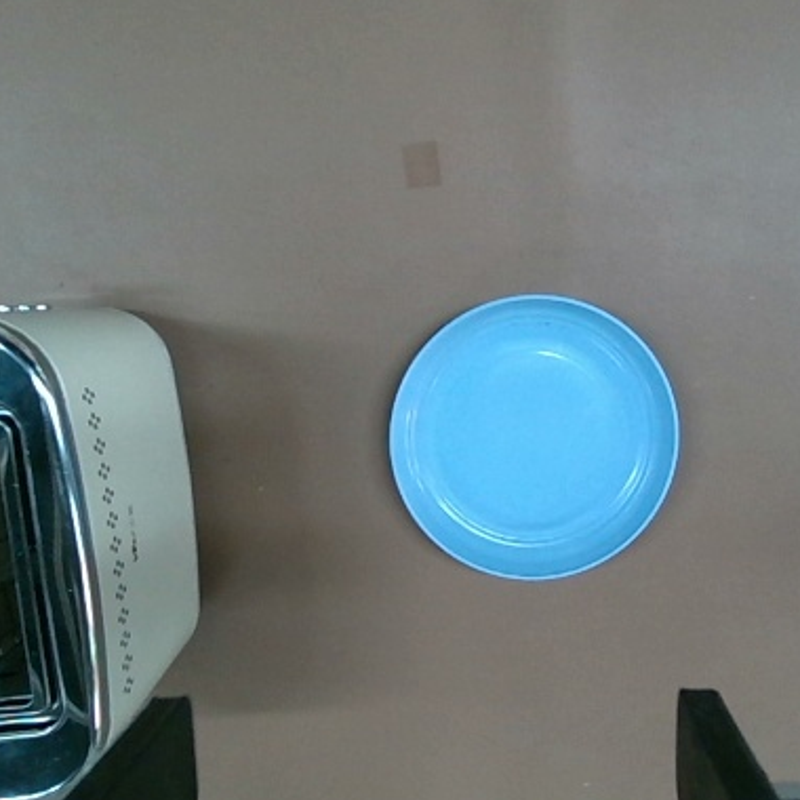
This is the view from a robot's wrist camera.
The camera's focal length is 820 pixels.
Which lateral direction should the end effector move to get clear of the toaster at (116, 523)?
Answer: Right.
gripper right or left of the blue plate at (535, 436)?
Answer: Left.
